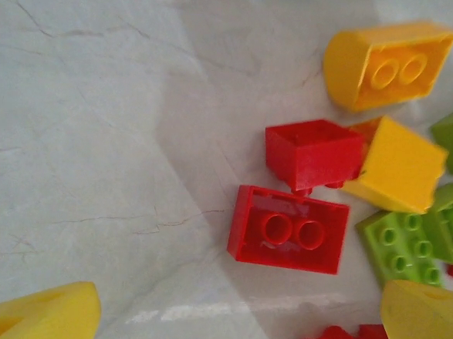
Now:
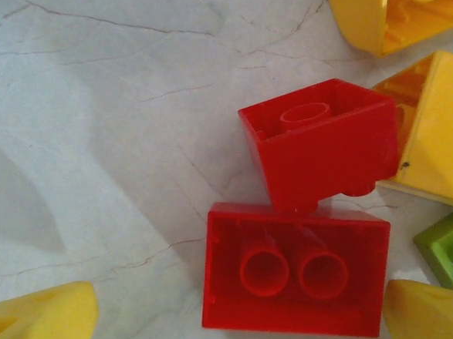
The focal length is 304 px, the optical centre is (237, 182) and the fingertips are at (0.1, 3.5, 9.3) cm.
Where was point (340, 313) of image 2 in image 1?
[315, 260]
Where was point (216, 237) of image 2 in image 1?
[251, 203]
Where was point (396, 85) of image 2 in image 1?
[357, 129]
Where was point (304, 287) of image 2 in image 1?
[298, 241]
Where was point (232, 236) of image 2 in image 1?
[256, 206]
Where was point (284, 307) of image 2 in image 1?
[282, 255]
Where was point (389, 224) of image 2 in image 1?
[349, 208]
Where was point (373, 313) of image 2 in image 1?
[335, 259]
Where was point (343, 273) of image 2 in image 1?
[321, 235]
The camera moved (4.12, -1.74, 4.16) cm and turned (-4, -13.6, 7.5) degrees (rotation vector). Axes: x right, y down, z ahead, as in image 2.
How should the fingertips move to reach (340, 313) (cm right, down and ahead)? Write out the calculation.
Match in image 1: (315, 260)
Lens distortion: small
With the camera's turn undone = (315, 260) rotated by (4, 13.6, -7.5) degrees = (406, 228)
Disparity in y = 228 - 313 = -85 px
Pixels from centre = 228 - 182 = 46 px
Depth = (focal length × move down - pixels from centre × move ahead) / disparity = (304 × (-1.74) - 46 × 4.16) / (-85) = (-528.96 - 191.36) / (-85) = -720.32 / (-85) = 8.5 cm
Right of the camera = (x - centre x) × depth / focal length = (340 - 237) × 8.5 / 304 = 2.9 cm
Down from the camera = (y - centre y) × depth / focal length = (313 - 182) × 8.5 / 304 = 3.7 cm
From the fingertips = (right, down, depth) - fingertips = (2.9, 3.7, 8.5) - (0.1, 3.5, 9.3) = (2.8, 0.2, -0.8) cm
If I closed now, would that point be between the fingertips? maybe
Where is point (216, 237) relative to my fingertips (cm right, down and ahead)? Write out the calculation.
Match in image 1: (251, 203)
Lens distortion: small
With the camera's turn undone = (251, 203) rotated by (4, 13.6, -7.5) degrees = (327, 175)
Disparity in x = 327 - 216 = 111 px
Pixels from centre = 327 - 237 = 90 px
Depth = (focal length × move right - pixels from centre × move ahead) / disparity = (304 × 4.12 - 90 × 4.16) / 111 = (1252.48 - 374.4) / 111 = 878.08 / 111 = 7.9 cm
Right of the camera = (x - centre x) × depth / focal length = (216 - 237) × 7.9 / 304 = -0.5 cm
Down from the camera = (y - centre y) × depth / focal length = (237 - 182) × 7.9 / 304 = 1.4 cm
From the fingertips = (right, down, depth) - fingertips = (-0.5, 1.4, 7.9) - (0.1, 3.5, 9.3) = (-0.6, -2.1, -1.4) cm
If I closed now, would that point be between the fingertips? no
